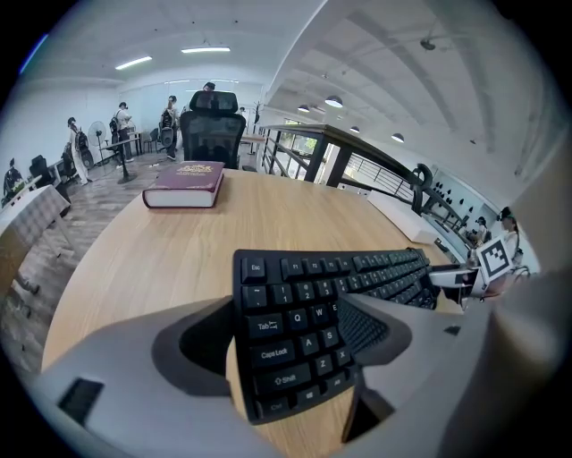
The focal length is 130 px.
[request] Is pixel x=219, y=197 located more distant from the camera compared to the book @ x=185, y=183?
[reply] Yes.
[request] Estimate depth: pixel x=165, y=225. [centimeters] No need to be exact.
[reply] Around 19 cm.
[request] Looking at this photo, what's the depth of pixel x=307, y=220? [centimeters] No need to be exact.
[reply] Around 32 cm.
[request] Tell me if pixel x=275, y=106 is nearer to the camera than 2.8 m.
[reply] No.
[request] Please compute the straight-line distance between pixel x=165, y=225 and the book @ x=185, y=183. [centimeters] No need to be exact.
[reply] Around 10 cm.
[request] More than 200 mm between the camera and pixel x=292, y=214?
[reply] Yes.
